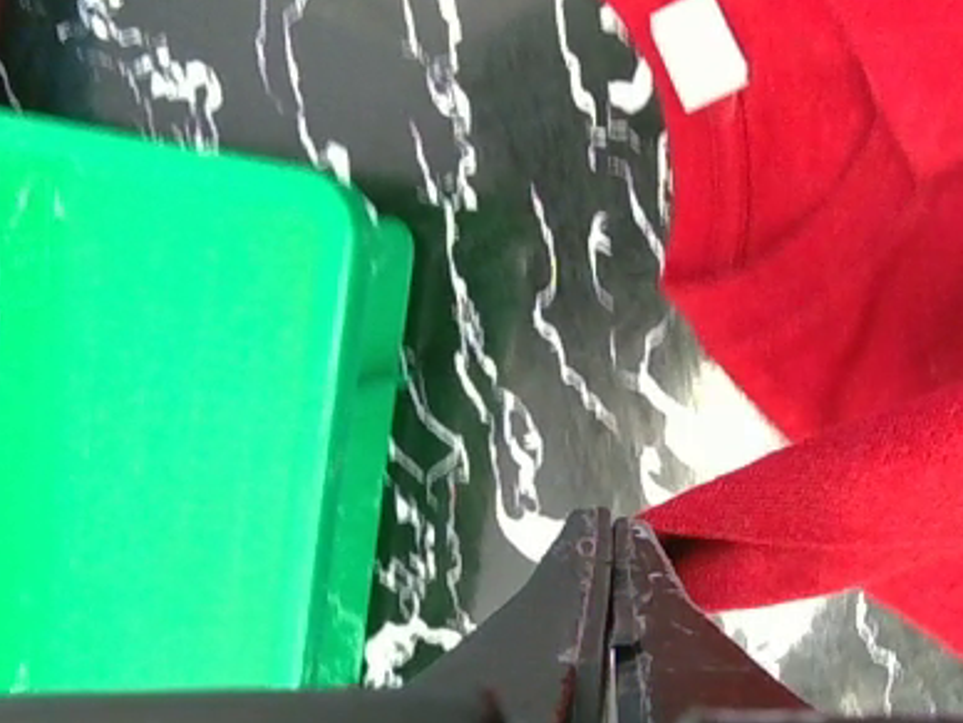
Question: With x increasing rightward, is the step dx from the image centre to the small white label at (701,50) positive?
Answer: yes

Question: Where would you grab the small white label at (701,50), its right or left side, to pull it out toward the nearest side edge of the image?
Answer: right

